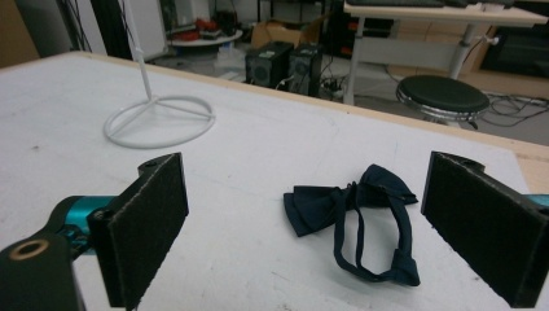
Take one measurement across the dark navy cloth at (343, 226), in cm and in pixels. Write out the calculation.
Physical size ~ 8.5 cm
Opposite edges: (294, 228), (409, 224)
Size in pixels = sqrt((409 - 294)**2 + (228 - 224)**2) = 115 px
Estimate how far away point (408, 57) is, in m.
1.707
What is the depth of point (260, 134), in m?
0.346
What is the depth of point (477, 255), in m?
0.077
